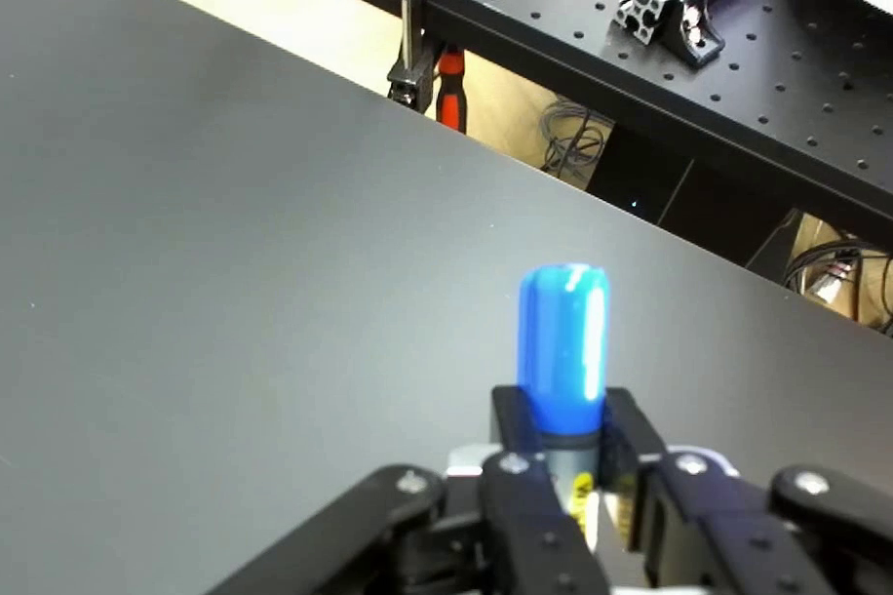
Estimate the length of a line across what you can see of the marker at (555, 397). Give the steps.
Actual size ≈ 1.7 cm
Endpoints: (527, 396), (603, 399)
Size in pixels = √((603 − 527)² + (399 − 396)²) = 76 px
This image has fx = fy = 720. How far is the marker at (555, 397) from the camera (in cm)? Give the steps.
Depth = focal length × actual size / size in pixels = 720 × 1.7 / 76 = 16.1 cm
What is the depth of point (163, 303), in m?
0.393
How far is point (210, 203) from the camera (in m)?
0.422
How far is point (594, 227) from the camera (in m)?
0.423
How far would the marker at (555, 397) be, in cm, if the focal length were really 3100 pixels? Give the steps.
Depth = focal length × actual size / size in pixels = 3100 × 1.7 / 76 = 69.3 cm
